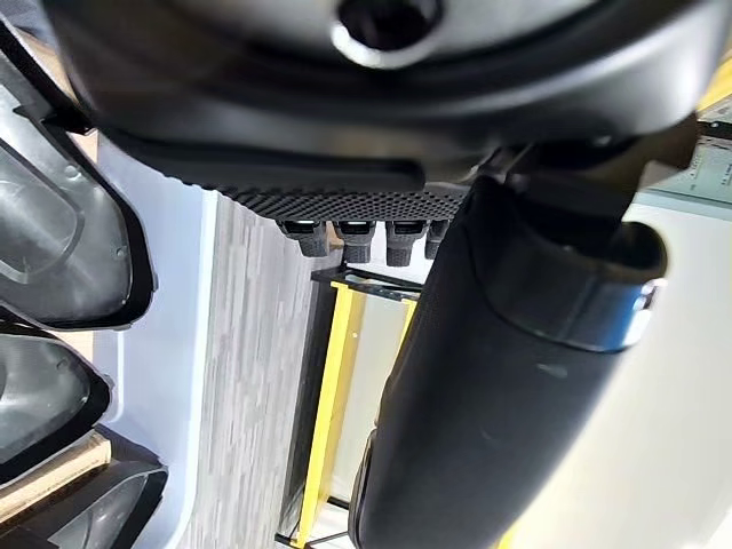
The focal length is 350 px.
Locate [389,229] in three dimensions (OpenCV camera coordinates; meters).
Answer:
(0.002, -0.023, 0.134)

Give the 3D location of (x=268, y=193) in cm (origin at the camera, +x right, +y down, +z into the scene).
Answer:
(-2.6, -2.1, 7.7)

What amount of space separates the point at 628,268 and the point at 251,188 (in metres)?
0.073

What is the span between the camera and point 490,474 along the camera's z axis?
77 millimetres

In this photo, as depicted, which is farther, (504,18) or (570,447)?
(570,447)

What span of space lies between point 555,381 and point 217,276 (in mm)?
1127

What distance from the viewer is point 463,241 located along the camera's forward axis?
0.066 meters

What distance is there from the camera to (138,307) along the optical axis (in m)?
0.308

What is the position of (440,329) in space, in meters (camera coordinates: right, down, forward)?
(0.012, 0.009, 0.072)

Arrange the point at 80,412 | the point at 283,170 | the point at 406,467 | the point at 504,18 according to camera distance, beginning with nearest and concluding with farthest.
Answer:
the point at 504,18
the point at 283,170
the point at 406,467
the point at 80,412

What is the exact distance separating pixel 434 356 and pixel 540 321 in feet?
0.076

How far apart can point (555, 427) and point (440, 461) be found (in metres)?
0.026

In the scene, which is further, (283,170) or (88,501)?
(88,501)

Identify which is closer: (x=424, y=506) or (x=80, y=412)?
(x=424, y=506)

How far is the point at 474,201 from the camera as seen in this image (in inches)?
2.57

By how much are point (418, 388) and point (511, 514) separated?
0.038m

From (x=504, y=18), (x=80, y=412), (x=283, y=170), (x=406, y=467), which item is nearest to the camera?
(x=504, y=18)

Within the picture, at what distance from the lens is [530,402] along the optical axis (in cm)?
6.8

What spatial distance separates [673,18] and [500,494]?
87mm

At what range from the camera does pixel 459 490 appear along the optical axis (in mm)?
81

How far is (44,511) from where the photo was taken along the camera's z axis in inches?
10.18

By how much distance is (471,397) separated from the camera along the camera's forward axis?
7.1 centimetres

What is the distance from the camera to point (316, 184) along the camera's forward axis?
0.219 ft
